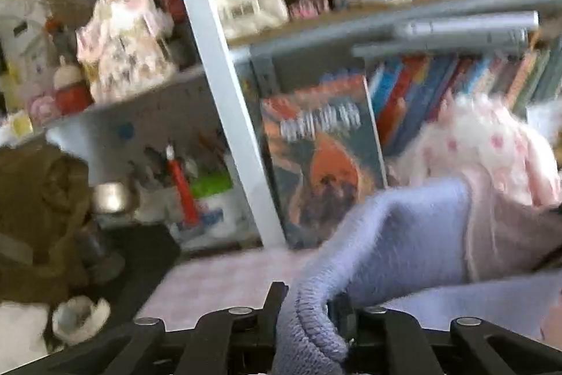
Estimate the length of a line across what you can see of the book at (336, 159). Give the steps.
True size ≈ 16.6 cm
Edges: (272, 173), (380, 150)
Size in the image = sqrt((380 - 272)^2 + (173 - 150)^2) = 110 px
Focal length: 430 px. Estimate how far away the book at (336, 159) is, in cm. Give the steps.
Distance = focal length * true size / size in the image = 430 * 16.6 / 110 = 64.9 cm
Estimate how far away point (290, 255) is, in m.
0.646
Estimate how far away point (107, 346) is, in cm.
8.1
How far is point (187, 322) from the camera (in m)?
0.539
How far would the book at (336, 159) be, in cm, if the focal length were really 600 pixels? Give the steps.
Distance = focal length * true size / size in the image = 600 * 16.6 / 110 = 90.5 cm
